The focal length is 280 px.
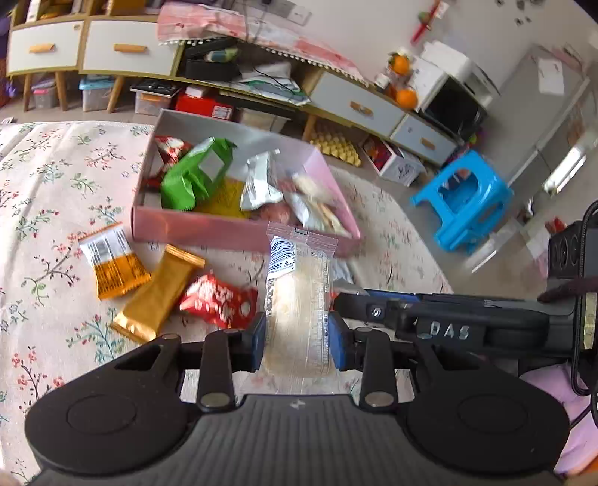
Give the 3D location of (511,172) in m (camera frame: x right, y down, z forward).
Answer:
(1.382, -0.530, 1.340)

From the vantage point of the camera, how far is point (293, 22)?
2.971 feet

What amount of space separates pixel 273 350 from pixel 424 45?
5.193 ft

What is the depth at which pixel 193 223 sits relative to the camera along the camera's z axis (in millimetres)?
233

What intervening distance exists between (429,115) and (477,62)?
2.204ft

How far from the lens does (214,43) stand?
704 millimetres

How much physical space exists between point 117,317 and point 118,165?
200mm

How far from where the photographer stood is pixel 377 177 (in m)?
1.372

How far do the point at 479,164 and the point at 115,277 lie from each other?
1418 mm

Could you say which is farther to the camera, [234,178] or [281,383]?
[234,178]

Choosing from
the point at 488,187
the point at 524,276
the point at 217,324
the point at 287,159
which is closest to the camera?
the point at 217,324

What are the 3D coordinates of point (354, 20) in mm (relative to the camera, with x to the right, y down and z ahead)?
(265, -1079, 923)

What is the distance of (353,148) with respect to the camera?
1366 millimetres

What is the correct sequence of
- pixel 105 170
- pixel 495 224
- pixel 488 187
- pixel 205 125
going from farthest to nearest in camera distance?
1. pixel 495 224
2. pixel 488 187
3. pixel 205 125
4. pixel 105 170

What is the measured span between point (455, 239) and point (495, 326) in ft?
4.244

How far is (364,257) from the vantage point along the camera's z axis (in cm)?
37.5

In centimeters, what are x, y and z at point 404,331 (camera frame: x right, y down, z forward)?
(5.6, 4.0, 13.3)

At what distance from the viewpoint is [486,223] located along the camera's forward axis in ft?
4.030

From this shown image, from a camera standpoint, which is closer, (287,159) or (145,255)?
(145,255)

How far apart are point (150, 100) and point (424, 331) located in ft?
3.703

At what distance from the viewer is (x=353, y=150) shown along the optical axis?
1352 millimetres

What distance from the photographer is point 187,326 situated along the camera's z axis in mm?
208

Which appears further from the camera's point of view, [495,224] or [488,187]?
[495,224]
